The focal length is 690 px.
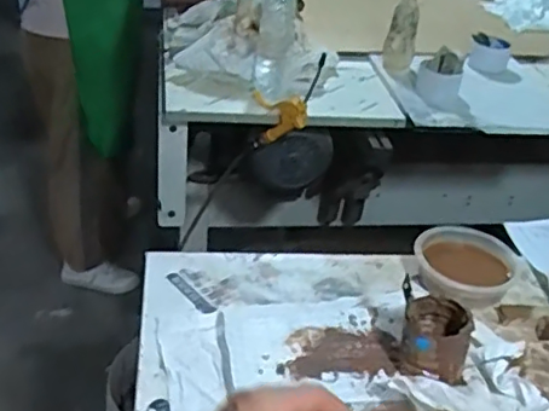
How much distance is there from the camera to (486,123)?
121.8 cm

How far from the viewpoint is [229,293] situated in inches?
31.78

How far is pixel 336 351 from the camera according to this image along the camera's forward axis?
0.74 metres

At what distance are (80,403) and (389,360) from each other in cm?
115.1

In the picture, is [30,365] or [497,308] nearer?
[497,308]

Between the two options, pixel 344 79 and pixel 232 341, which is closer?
pixel 232 341

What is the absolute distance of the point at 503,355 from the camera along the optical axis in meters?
0.70

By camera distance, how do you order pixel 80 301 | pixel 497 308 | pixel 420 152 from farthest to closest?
pixel 80 301 → pixel 420 152 → pixel 497 308

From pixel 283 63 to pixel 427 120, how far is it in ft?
0.95

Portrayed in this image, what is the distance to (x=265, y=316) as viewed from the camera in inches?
30.67

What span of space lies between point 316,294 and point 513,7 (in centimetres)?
136.3

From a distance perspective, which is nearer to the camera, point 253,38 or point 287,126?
point 287,126

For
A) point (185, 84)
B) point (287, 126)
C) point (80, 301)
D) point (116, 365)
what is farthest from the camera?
point (80, 301)

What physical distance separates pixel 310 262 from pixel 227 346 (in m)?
0.18

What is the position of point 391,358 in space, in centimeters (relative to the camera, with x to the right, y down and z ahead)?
(12.6, 16.4, 74.0)

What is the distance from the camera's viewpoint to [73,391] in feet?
5.62

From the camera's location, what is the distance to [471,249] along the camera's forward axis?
865 millimetres

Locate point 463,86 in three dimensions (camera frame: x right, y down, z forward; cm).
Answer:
(36.3, -22.9, 130.8)

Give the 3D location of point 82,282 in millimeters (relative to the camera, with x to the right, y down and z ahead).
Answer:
(-568, 227, 2056)

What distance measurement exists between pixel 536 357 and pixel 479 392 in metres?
0.11

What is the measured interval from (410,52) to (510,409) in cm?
86.0

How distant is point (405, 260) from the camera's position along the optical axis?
2.908ft

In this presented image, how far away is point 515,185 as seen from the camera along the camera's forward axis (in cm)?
190.9
